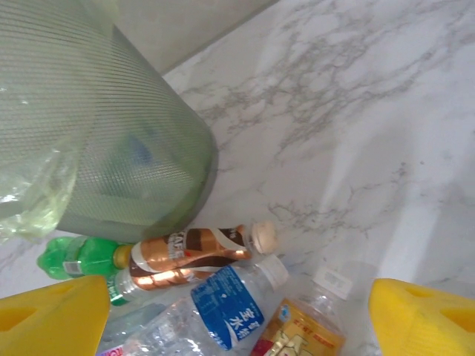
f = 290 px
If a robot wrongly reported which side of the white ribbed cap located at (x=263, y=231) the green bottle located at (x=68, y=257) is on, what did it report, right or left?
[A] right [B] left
[A] right
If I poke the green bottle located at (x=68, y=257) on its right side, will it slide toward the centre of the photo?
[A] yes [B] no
[B] no
